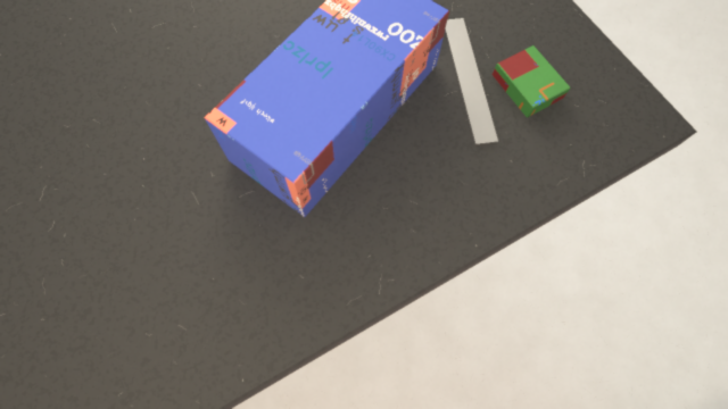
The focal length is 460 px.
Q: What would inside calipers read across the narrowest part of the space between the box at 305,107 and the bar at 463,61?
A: About 0.016 m
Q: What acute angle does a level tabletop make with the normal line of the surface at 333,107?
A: About 90°
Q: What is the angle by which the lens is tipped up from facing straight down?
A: About 21°
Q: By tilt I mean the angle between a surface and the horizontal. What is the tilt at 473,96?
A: About 0°
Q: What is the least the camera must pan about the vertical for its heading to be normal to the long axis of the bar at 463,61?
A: About 82°
